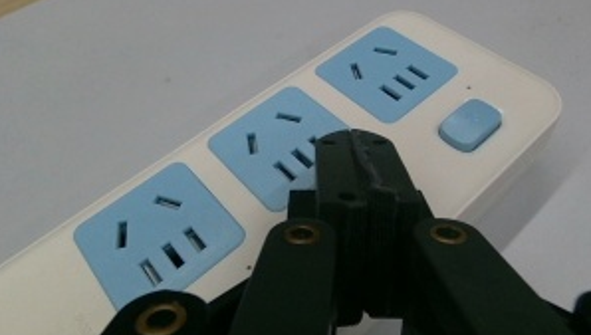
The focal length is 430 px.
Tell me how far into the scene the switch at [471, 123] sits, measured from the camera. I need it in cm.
About 11.9 cm
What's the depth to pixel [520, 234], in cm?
About 12.9 cm
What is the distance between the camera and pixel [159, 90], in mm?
About 186 mm
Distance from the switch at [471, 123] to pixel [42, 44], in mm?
About 201 mm
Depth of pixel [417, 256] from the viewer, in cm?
About 7.2 cm
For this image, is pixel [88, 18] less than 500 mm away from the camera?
Yes
